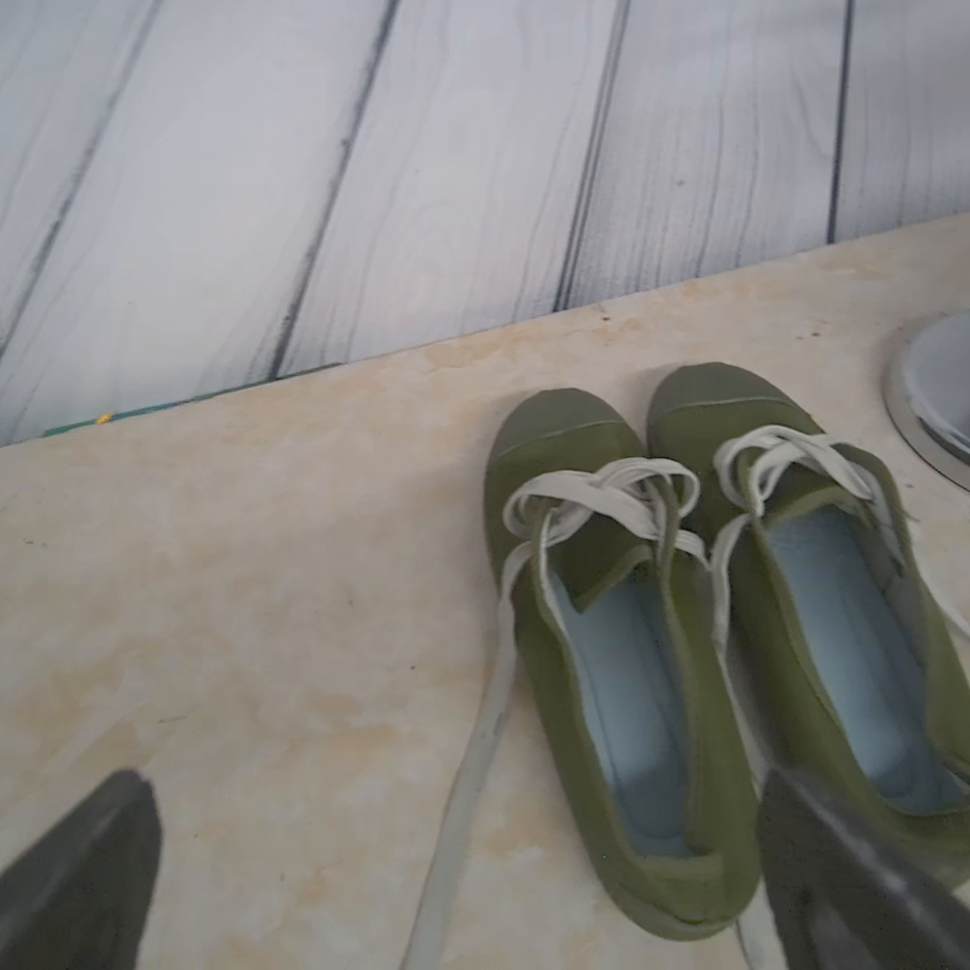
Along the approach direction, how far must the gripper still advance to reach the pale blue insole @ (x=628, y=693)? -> ~13.7 cm
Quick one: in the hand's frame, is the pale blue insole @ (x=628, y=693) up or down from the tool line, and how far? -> down by 13.7 cm
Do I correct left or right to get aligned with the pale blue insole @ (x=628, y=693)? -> right
